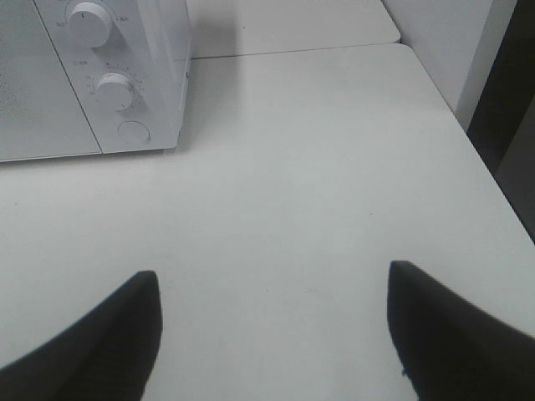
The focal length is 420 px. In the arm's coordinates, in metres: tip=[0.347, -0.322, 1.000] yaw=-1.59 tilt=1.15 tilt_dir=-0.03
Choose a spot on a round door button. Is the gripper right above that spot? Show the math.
Round door button: pixel (89, 21)
Where the gripper would land: below the picture
Error right in the picture ≈ -0.153 m
Error up in the picture ≈ 0.311 m
Picture right, in the arm's axes = (cos(yaw), sin(yaw)) = (cos(-1.59), sin(-1.59)) = (-0.019, -1.000)
Picture up, in the arm's axes = (-sin(yaw), cos(yaw)) = (1.000, -0.019)
Move = error right * picture right + error up * picture up = -0.153 * (-0.019, -1.000) + 0.311 * (1.000, -0.019) = (0.314, 0.147) m
New position = tip + move = (0.347, -0.322) + (0.314, 0.147) = (0.661, -0.175) m
Length of the move = sqrt(0.314^2 + 0.147^2) = 0.347 m
Lined up (within 0.02 m)? 0.347 >= 0.02, so no
